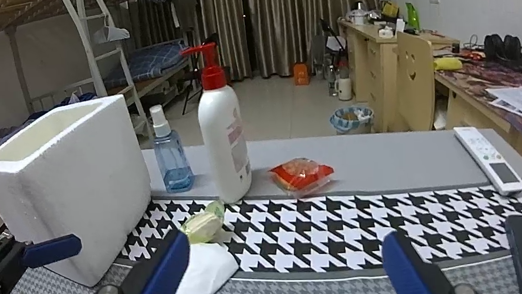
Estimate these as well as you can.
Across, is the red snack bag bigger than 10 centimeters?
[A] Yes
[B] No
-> B
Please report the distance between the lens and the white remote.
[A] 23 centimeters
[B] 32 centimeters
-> B
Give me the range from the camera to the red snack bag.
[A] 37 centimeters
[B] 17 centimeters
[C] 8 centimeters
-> A
